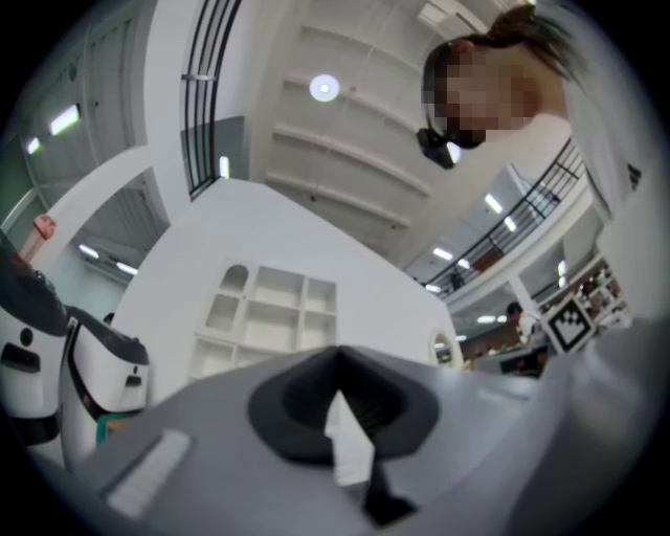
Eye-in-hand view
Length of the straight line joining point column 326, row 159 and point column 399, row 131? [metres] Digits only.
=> 2.49
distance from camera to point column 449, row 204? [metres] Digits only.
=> 4.94
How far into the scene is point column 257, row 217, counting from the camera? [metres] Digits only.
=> 1.86
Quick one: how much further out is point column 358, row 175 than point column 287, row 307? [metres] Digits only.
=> 3.71
